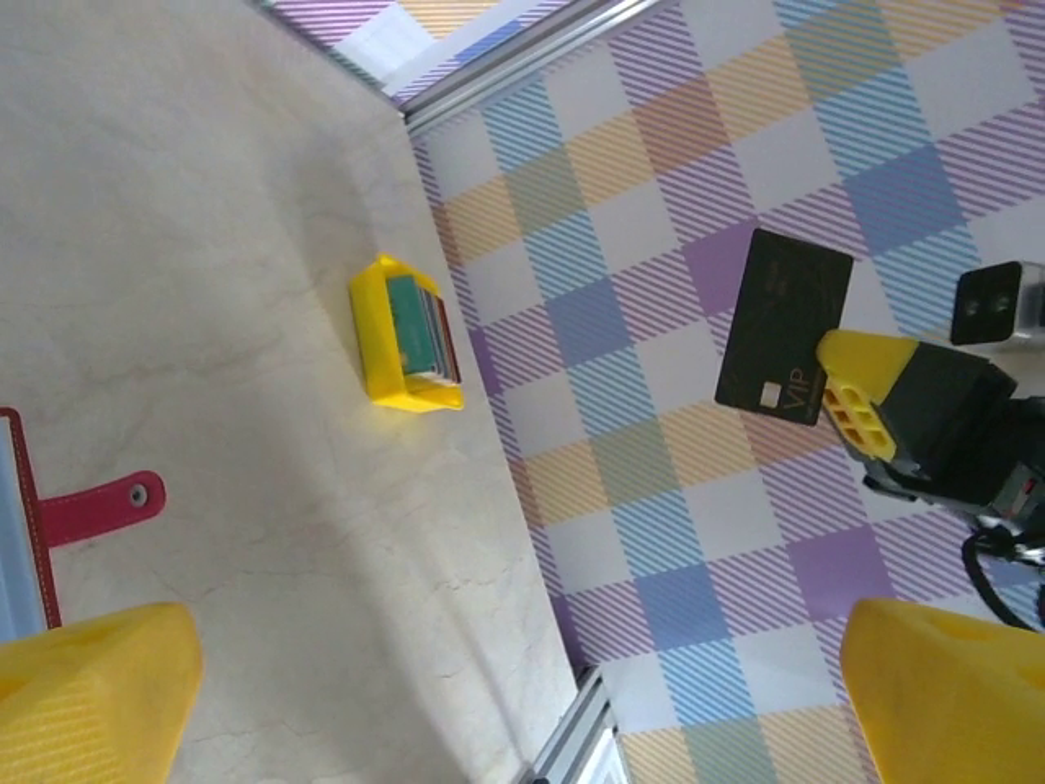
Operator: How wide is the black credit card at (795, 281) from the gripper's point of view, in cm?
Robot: 4.4 cm
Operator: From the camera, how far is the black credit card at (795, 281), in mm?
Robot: 301 mm
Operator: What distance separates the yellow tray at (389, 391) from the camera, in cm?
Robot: 51.8 cm
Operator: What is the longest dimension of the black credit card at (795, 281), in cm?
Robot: 8.3 cm
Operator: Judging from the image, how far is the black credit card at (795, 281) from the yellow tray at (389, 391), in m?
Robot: 0.322 m
